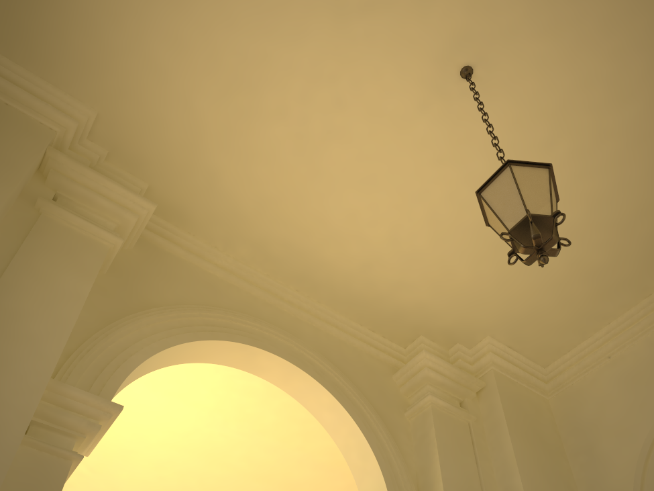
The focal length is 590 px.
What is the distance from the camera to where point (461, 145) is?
5459mm

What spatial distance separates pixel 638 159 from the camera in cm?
552

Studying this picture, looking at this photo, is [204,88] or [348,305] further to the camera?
[348,305]

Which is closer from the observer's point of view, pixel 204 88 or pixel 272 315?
pixel 204 88

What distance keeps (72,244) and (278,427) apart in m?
4.44

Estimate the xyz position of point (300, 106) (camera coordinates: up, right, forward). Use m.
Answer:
(1.17, -0.22, 5.27)

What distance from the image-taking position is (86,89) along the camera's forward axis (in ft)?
17.1

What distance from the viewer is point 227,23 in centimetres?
490

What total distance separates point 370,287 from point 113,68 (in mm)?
3202

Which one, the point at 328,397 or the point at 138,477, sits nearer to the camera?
the point at 328,397

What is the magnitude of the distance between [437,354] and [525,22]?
362cm

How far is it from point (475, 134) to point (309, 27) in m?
1.68

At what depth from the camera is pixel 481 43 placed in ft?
16.3

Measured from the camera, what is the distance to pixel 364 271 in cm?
630

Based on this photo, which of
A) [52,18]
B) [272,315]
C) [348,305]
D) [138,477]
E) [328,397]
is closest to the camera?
[52,18]

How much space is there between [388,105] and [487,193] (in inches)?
79.8

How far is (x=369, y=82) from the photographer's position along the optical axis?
16.9 feet

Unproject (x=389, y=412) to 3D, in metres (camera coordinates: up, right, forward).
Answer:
(-1.80, 0.68, 6.18)

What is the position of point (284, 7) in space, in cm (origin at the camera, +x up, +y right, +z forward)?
(178, -33, 483)

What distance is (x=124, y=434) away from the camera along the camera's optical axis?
27.0 ft

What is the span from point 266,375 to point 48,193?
2536 mm

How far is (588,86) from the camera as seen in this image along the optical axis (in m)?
5.15

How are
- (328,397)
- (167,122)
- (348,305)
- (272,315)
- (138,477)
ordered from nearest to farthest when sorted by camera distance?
(167,122) < (328,397) < (272,315) < (348,305) < (138,477)
